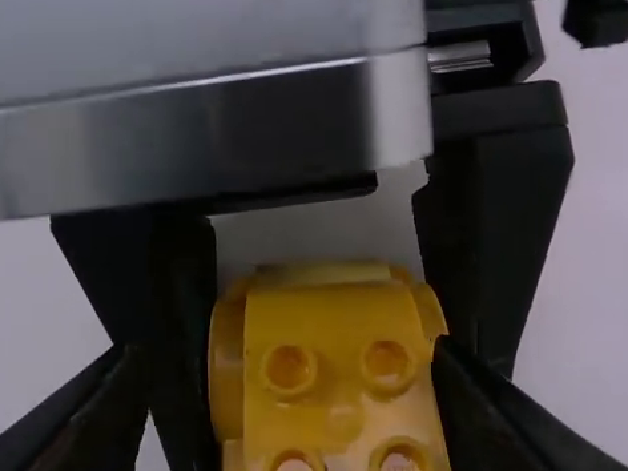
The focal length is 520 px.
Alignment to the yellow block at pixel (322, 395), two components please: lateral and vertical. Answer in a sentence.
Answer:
Relative to where the gripper currently aims, the yellow block at pixel (322, 395) lies 0.6 cm right and 0.1 cm down.
